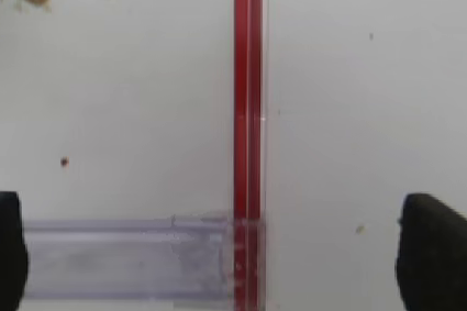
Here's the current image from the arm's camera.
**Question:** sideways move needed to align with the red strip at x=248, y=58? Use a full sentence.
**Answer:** With respect to the gripper tips, the lateral displacement of the red strip at x=248, y=58 is 0.014 metres to the right.

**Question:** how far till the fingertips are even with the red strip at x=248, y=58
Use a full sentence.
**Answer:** The approach depth from the fingertips to the red strip at x=248, y=58 is about 0.087 metres.

